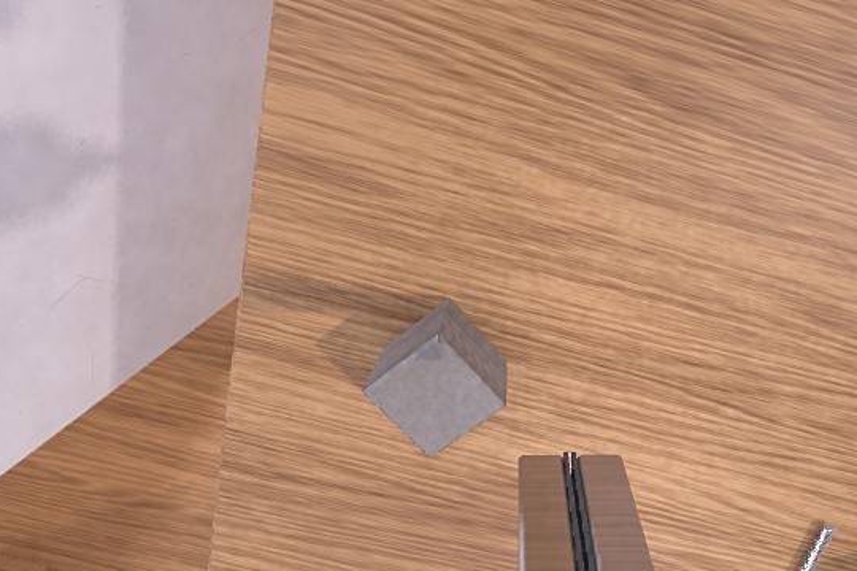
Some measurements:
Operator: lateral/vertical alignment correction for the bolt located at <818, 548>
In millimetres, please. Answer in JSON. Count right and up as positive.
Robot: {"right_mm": 122, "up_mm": -109}
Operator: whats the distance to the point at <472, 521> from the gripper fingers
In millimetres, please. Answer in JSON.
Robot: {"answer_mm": 141}
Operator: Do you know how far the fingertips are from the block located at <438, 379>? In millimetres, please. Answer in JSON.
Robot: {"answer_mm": 68}
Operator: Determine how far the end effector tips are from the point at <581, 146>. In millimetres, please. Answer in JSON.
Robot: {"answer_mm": 109}
